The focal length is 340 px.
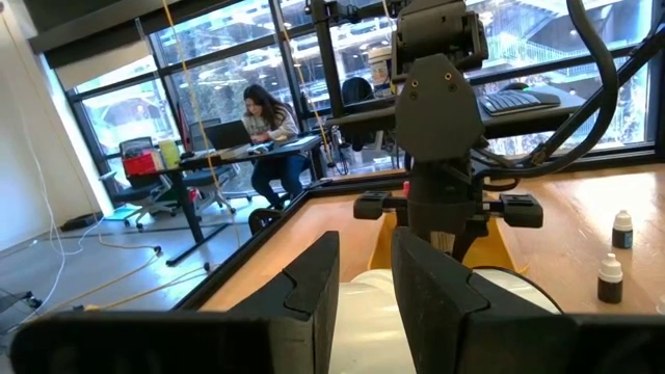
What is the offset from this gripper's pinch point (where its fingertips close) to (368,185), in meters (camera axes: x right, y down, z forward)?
(0.074, -0.032, 0.755)

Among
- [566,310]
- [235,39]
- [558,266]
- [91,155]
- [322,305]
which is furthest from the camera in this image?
[91,155]

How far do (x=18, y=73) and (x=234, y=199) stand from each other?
273.3cm

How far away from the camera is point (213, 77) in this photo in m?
3.619

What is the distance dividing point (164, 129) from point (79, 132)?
117.9 cm

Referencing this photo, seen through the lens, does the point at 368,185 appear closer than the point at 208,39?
Yes

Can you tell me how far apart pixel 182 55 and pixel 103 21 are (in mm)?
901

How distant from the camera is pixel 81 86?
156.79 inches

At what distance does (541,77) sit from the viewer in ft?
9.383

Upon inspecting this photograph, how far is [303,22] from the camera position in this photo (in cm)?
333.4

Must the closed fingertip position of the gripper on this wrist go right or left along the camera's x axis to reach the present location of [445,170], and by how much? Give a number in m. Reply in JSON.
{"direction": "right", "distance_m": 0.084}

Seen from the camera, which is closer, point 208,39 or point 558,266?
point 558,266

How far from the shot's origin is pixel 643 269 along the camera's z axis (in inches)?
15.82

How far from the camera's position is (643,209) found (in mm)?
529

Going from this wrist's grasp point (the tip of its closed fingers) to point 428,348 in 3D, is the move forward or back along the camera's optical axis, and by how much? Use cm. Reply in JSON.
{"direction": "back", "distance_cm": 3.2}

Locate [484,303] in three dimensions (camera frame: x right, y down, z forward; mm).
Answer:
(27, 21, 61)

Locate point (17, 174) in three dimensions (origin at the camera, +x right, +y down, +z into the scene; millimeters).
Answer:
(-3517, -180, 3664)

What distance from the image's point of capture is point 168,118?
388.5cm

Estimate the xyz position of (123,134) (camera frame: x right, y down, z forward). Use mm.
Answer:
(-2607, -685, 4081)

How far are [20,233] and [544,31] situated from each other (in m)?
5.648

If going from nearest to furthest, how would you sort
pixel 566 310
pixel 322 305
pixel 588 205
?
pixel 322 305 → pixel 566 310 → pixel 588 205

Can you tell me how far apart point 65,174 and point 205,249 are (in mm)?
2530

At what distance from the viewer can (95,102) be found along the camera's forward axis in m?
4.031

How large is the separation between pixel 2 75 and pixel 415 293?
16.856ft

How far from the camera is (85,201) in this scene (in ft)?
13.744

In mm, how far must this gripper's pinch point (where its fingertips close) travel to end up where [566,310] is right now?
364

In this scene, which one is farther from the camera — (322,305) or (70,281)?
(70,281)
